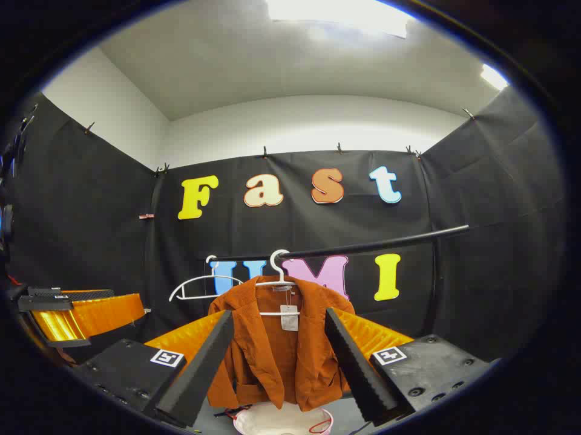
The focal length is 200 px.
In camera coordinates, pixel (279, 252) has a depth of nineteen inches.
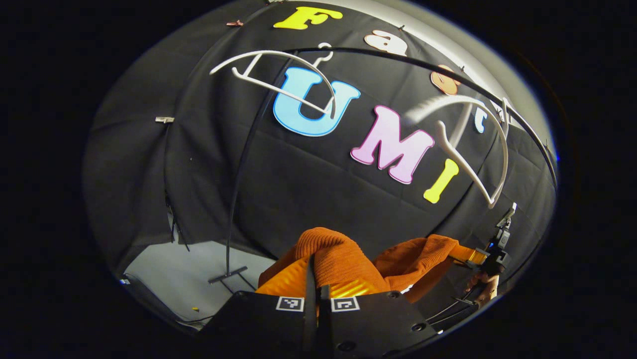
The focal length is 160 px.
In camera coordinates, pixel (365, 85) has a depth of twenty-one inches.
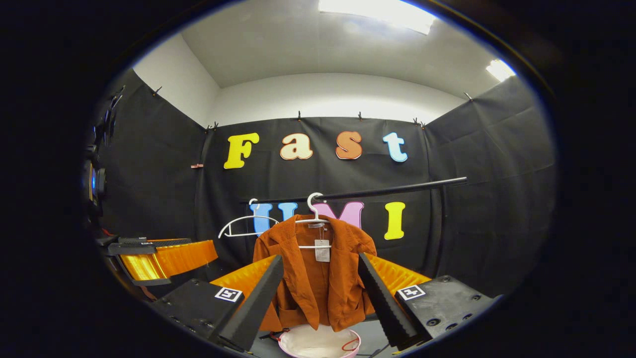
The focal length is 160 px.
In camera coordinates, pixel (433, 124) has a depth of forty-five inches.
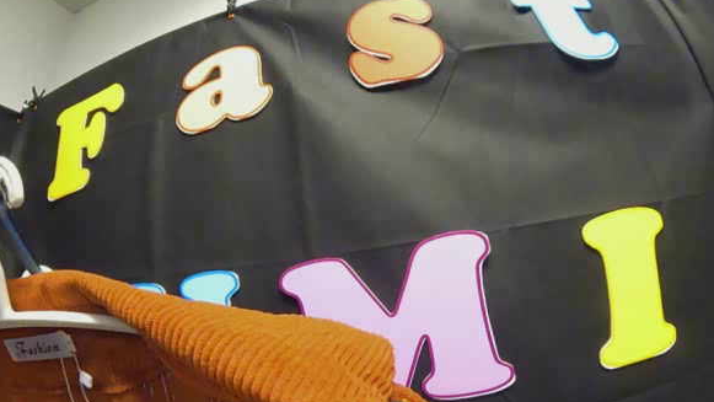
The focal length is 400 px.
In camera coordinates, pixel (247, 269) has a depth of twenty-five inches.
